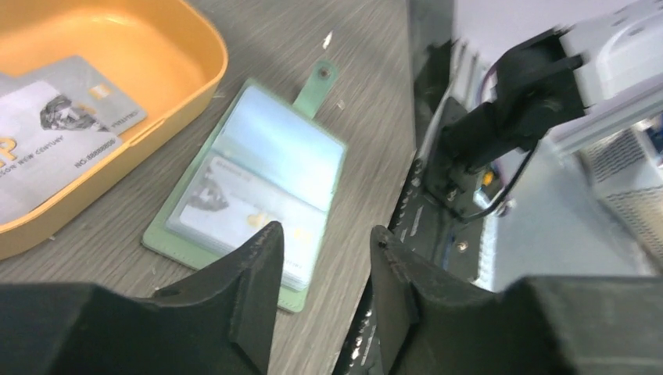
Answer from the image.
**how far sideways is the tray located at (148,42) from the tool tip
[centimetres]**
My estimate is 12.6cm left.

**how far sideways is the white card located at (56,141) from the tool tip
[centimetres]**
My estimate is 14.1cm left.

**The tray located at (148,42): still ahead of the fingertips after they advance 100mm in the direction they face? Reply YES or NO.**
YES

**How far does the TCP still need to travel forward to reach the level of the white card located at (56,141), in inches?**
2.0in forward.

